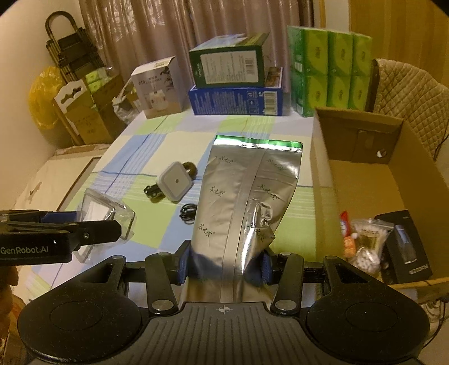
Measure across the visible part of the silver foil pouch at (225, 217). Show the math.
Real size ≈ 5.1 cm
Opposite edges: (196, 212), (276, 228)
Size in the image = √((276 - 196)² + (228 - 212)²) = 82 px
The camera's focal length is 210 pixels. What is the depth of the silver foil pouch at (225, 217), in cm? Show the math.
Distance from the camera = focal length · real size / size in the image = 210 · 5.1 / 82 = 13.1 cm
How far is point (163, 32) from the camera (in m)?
1.226
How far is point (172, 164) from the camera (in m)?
0.405
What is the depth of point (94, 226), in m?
0.139
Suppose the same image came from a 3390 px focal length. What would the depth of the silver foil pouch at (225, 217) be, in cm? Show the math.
Distance from the camera = focal length · real size / size in the image = 3390 · 5.1 / 82 = 210.8 cm
